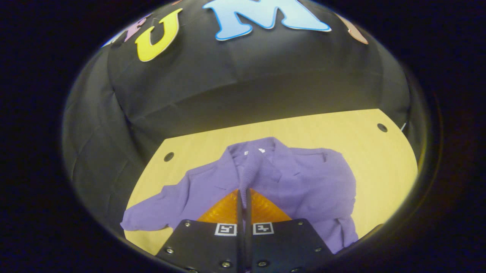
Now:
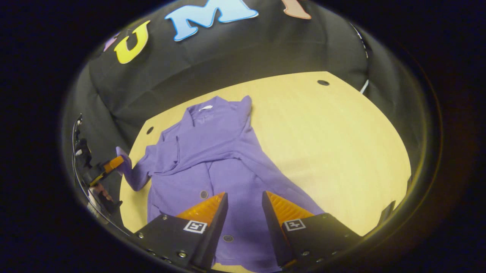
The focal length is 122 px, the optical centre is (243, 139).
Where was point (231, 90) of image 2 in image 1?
[285, 126]
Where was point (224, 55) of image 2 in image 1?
[285, 75]
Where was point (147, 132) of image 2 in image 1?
[165, 159]
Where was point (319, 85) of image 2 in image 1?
[380, 130]
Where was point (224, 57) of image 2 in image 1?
[285, 78]
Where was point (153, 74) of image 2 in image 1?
[180, 83]
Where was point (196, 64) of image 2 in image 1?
[244, 81]
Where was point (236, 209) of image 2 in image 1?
out of view
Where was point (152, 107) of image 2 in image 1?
[175, 126]
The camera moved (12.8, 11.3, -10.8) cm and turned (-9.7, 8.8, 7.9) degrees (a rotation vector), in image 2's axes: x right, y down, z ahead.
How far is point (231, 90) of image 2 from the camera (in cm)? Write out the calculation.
Same point in image 1: (285, 126)
Lens distortion: too large to triangulate
Estimated depth ≈ 50.1 cm
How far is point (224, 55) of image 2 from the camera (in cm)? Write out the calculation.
Same point in image 1: (285, 75)
Lens distortion: too large to triangulate
Estimated depth ≈ 38.4 cm
